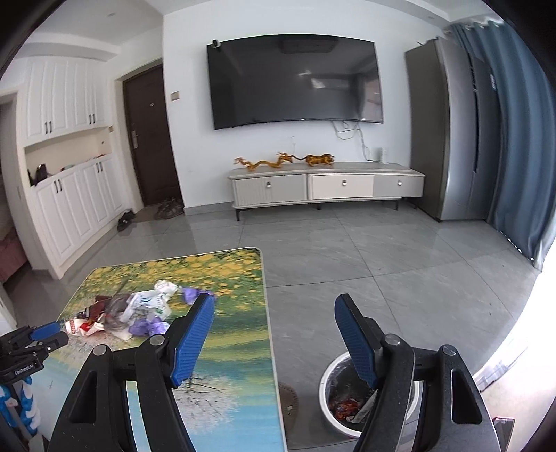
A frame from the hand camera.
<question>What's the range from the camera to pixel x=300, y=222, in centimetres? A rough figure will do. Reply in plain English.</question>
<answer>The range from the camera to pixel x=300, y=222 is 172 cm.</answer>
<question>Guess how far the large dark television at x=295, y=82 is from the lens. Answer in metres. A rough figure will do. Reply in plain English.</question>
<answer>The estimated depth of the large dark television at x=295, y=82 from the camera is 1.45 m.</answer>
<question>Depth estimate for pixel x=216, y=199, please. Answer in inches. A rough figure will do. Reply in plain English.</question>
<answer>Looking through the camera, pixel x=216, y=199 is about 81 in away.</answer>
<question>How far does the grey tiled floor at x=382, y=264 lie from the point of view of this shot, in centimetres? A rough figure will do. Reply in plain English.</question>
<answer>The distance between the lens and the grey tiled floor at x=382, y=264 is 116 cm.</answer>
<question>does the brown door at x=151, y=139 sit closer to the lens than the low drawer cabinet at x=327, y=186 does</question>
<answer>No</answer>
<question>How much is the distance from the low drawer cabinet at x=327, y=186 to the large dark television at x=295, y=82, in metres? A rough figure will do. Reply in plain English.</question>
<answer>The low drawer cabinet at x=327, y=186 and the large dark television at x=295, y=82 sit about 0.98 m from each other.</answer>
